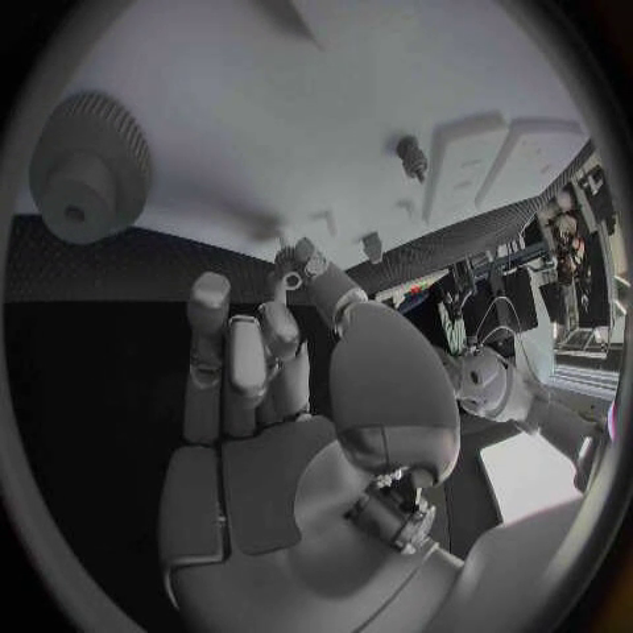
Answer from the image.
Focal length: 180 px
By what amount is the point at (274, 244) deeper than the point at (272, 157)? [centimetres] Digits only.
8.0
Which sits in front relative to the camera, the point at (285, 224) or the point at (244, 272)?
point at (285, 224)
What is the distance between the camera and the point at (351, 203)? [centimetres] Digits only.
12.2
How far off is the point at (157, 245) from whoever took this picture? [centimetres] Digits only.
9.6
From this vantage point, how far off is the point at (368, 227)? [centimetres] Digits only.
16.3
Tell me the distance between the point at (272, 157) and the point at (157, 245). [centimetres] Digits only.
9.8
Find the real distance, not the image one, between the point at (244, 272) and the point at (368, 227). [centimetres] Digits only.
13.9
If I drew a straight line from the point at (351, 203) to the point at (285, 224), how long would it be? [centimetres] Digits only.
5.2
